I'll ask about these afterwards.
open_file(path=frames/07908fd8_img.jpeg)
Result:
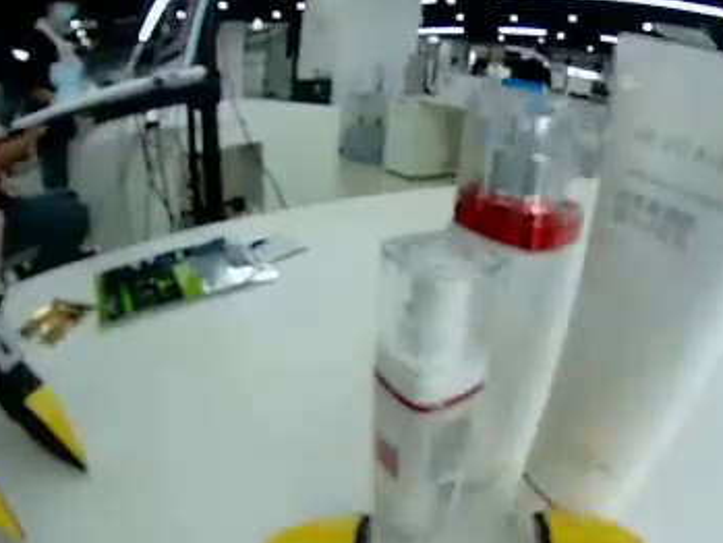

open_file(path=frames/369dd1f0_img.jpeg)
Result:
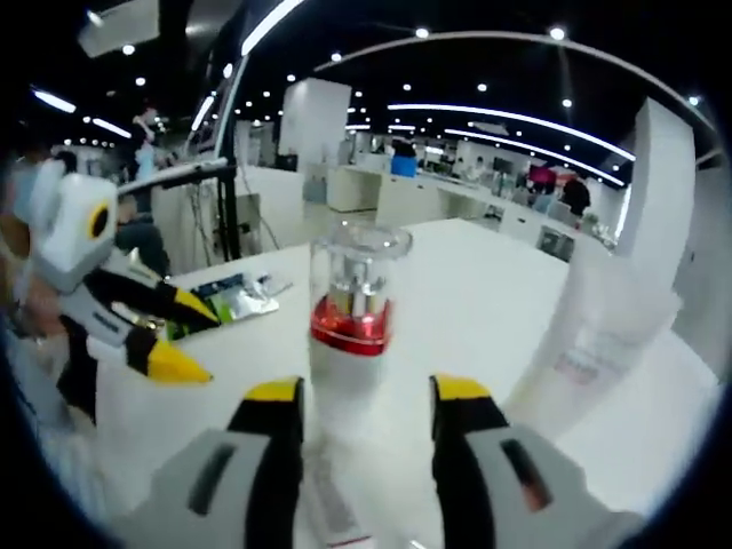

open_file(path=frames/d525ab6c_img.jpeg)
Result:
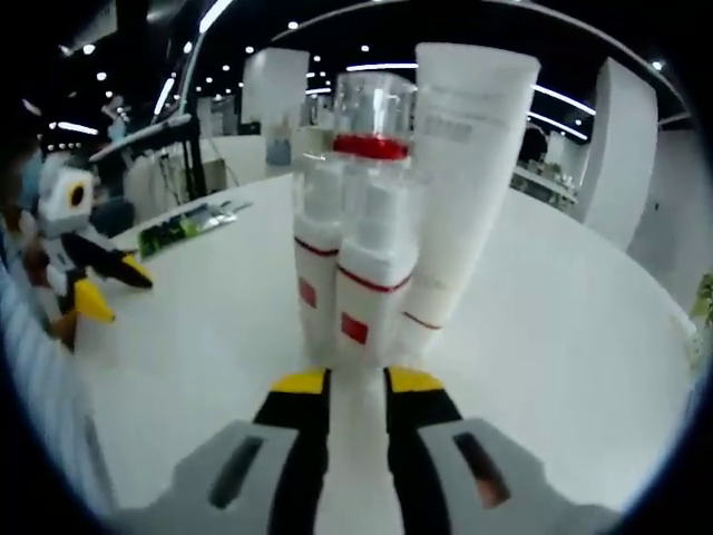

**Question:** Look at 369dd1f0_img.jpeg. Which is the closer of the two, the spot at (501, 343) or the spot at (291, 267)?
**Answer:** The spot at (501, 343).

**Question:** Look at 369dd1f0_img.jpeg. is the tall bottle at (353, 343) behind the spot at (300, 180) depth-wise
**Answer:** No.

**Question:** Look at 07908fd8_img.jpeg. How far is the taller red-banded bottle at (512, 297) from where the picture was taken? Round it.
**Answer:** Around 13 centimetres.

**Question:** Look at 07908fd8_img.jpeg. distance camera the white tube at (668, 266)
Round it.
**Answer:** Around 9 centimetres.

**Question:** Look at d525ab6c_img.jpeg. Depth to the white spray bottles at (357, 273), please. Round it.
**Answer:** Around 9 centimetres.

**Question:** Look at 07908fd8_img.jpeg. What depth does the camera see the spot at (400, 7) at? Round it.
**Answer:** Around 380 centimetres.

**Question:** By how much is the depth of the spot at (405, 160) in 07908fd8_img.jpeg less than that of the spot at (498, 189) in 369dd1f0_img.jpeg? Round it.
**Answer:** 67 centimetres.

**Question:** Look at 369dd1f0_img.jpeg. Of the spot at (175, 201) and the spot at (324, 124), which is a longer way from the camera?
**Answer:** The spot at (324, 124).

